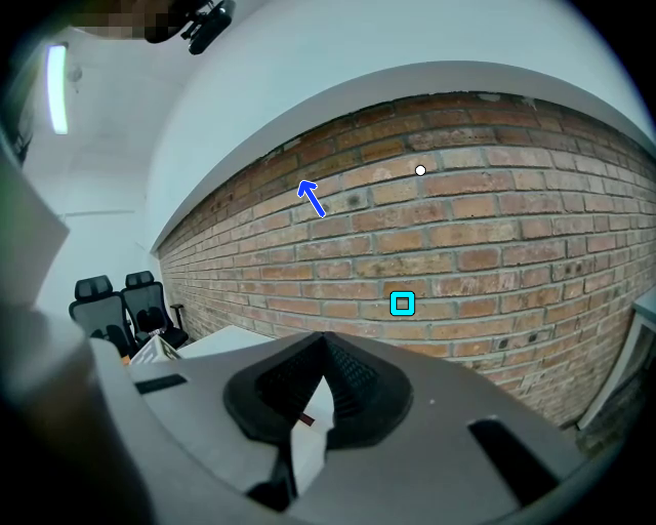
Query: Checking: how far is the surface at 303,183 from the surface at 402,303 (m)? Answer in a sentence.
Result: The distance of the surface at 303,183 from the surface at 402,303 is about 0.428 m.
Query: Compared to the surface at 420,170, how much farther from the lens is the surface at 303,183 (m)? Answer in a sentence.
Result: The camera's distance to the surface at 303,183 is greater than its distance to the surface at 420,170 by 0.133 m.
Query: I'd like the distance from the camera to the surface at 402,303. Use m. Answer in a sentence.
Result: The surface at 402,303 appears at a camera distance of 0.356 m.
